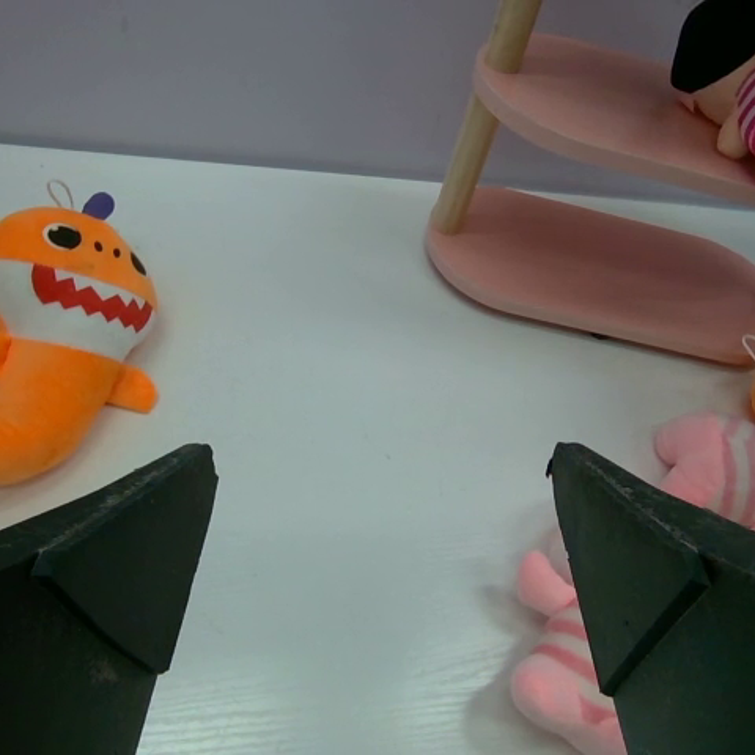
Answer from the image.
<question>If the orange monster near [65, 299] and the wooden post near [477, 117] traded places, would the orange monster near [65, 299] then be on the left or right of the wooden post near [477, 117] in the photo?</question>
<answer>right</answer>
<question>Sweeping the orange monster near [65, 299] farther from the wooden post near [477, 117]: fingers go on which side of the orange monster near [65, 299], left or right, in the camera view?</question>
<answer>right</answer>
